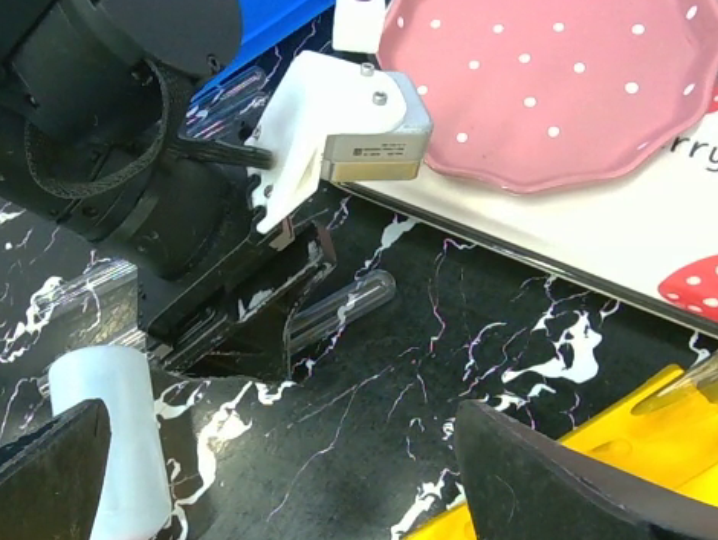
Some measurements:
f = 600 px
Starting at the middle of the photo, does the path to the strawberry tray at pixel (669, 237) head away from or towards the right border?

towards

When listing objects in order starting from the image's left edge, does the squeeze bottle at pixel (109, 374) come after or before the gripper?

before

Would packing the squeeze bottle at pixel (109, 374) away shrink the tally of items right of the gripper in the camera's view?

no

